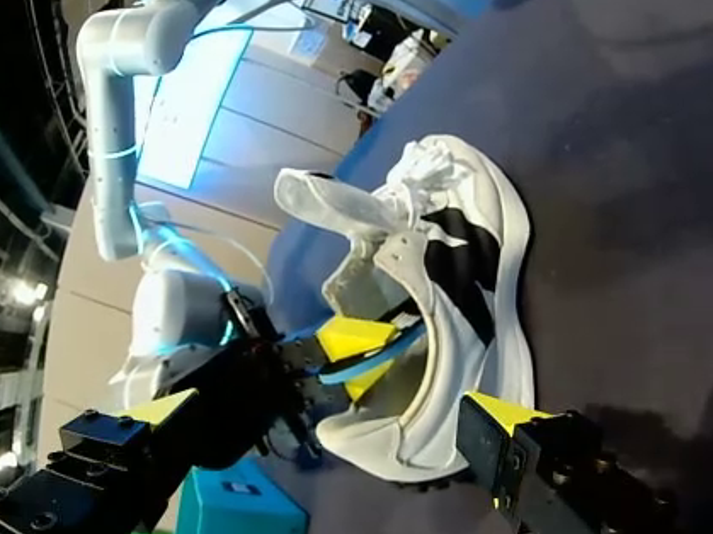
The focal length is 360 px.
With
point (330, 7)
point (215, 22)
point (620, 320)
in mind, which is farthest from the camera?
point (330, 7)

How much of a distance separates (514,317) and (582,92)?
18.4cm

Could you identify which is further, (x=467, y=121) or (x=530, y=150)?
(x=467, y=121)

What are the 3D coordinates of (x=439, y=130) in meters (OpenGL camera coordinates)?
(0.102, 0.164, -0.404)

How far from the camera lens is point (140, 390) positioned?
0.271m

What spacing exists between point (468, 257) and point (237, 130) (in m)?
2.524

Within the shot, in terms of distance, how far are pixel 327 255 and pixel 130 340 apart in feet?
6.405

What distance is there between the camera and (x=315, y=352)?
0.208 meters

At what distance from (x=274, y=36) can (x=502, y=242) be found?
309.5 cm

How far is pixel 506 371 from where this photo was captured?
0.645 ft

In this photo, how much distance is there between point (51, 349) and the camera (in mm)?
1667

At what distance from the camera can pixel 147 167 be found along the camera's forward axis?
1.773 metres

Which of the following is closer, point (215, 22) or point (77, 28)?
point (215, 22)

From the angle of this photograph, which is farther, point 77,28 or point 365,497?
point 77,28

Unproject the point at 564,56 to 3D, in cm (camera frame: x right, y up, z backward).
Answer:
(18.7, 18.3, -23.9)

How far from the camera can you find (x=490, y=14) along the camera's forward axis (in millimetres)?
356

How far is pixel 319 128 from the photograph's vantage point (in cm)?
266.1

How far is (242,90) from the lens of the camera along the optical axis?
93.77 inches

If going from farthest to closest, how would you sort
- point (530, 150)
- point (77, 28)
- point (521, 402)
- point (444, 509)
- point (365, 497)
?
point (77, 28)
point (365, 497)
point (530, 150)
point (444, 509)
point (521, 402)

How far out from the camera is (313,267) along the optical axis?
67.8 centimetres

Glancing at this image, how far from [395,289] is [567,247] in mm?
122

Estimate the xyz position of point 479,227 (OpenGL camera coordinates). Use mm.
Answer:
(82, 26, -230)

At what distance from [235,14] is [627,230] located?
0.808 m
